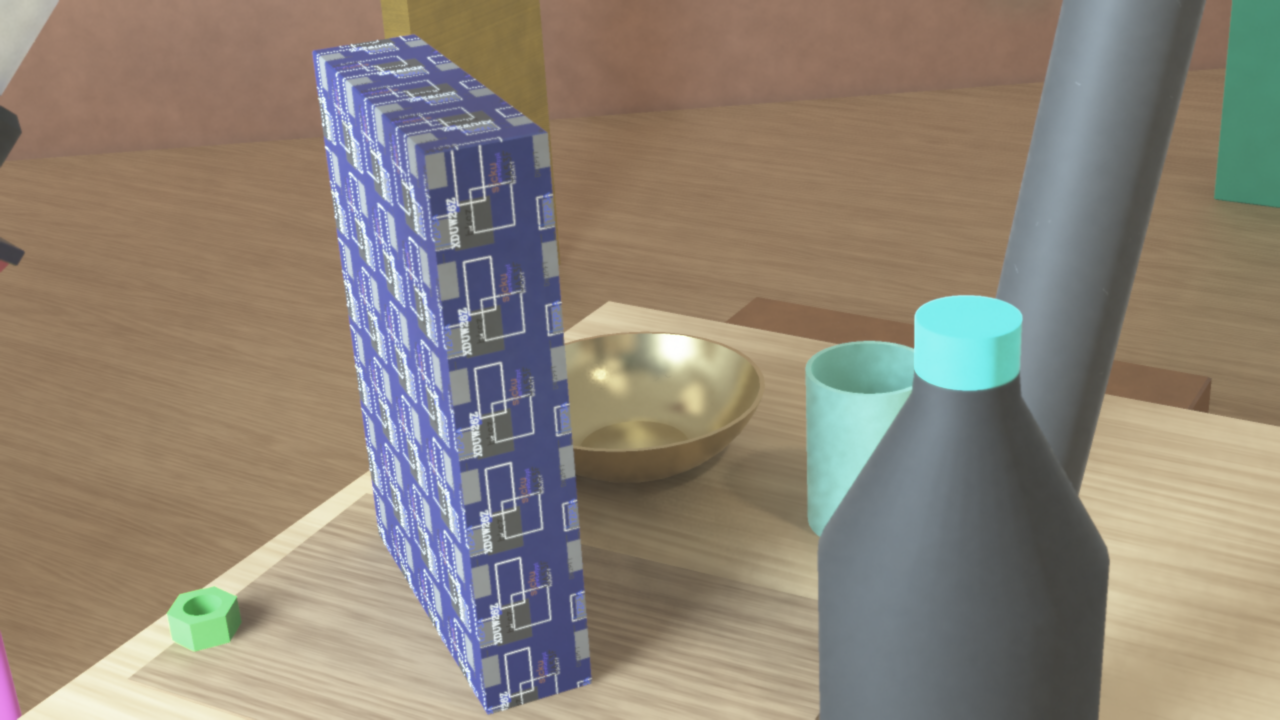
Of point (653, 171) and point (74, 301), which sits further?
point (653, 171)

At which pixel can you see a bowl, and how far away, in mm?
[655, 403], 1131 mm

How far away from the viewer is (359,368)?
957mm

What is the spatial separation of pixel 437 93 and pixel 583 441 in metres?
0.35

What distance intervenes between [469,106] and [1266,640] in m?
0.48

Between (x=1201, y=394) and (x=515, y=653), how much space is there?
5.475 ft

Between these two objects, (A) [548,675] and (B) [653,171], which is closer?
(A) [548,675]

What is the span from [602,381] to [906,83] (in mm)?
3428

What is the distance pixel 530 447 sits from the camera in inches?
31.61

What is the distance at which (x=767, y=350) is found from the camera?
1.22 metres

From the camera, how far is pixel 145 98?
4.28 m

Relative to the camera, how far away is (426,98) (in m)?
0.80

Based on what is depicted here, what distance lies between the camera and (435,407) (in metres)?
0.81

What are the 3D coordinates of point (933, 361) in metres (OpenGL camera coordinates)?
(0.084, 0.000, -0.496)

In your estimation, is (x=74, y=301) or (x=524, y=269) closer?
(x=524, y=269)

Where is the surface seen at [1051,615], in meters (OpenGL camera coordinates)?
(0.118, -0.073, -0.498)

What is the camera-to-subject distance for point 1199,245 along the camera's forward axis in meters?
3.41

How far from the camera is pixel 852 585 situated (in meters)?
0.51
